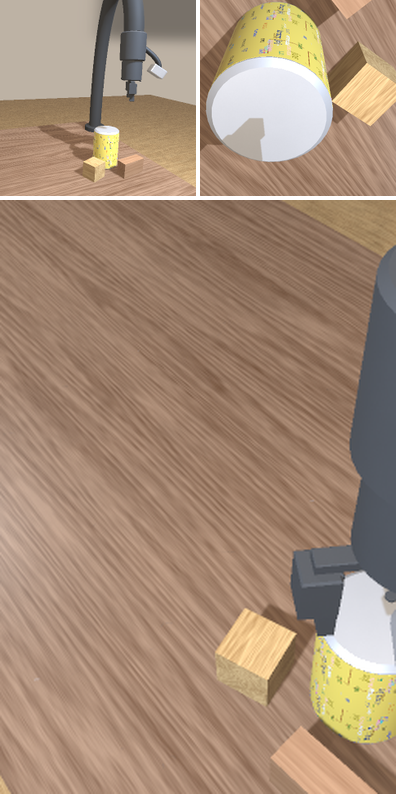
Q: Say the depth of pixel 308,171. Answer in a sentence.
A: I'd say 37.1 centimetres.
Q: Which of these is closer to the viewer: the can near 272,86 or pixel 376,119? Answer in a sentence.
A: The closer one is the can near 272,86.
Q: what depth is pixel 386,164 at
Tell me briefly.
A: 36.7 centimetres or so.
